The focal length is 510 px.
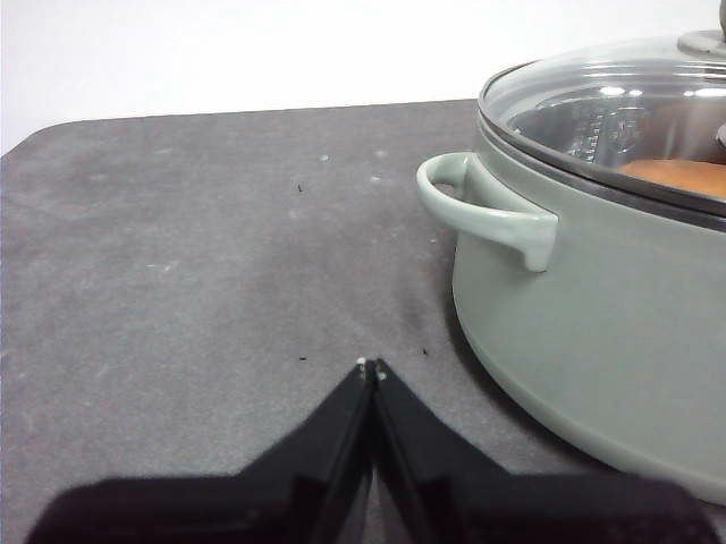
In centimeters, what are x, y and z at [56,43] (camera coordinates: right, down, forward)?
(-40.0, -29.1, 65.4)

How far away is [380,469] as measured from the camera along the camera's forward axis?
11.1cm

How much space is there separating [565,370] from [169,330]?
0.238 metres

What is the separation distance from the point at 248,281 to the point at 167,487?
1.062ft

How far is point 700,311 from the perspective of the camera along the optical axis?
16.6 centimetres

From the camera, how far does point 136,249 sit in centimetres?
41.2

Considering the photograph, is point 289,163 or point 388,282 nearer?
point 388,282

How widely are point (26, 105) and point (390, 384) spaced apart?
0.776 meters

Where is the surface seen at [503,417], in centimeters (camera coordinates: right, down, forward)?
(6.8, 7.5, 26.5)

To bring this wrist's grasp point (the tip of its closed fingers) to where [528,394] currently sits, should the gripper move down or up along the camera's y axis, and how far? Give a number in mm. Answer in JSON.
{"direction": "down", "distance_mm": 29}

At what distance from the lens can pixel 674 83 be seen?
12.58 inches

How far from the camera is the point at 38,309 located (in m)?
0.347

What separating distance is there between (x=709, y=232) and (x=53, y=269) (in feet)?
1.354

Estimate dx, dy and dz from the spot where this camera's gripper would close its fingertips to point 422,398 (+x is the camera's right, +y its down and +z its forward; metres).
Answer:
(0.027, 0.041, 0.144)

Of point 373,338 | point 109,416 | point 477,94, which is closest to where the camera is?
point 109,416

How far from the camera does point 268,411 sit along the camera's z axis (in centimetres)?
27.1

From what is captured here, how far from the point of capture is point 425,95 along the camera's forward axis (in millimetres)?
758

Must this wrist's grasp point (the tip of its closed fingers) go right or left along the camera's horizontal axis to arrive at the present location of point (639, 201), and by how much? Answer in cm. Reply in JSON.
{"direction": "right", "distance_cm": 8.6}

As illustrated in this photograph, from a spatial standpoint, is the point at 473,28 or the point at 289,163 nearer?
the point at 289,163

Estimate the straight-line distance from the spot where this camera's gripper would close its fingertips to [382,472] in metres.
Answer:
0.030

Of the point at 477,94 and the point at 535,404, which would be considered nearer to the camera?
the point at 535,404

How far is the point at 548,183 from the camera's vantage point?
0.629ft

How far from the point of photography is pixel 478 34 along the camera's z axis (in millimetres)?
722

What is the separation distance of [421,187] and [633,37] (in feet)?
2.366

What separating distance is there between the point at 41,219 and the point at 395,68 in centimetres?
48.9

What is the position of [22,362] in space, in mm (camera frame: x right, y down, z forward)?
(-207, 53, 306)

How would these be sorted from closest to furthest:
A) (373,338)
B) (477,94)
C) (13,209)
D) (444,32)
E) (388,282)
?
(373,338), (388,282), (13,209), (444,32), (477,94)
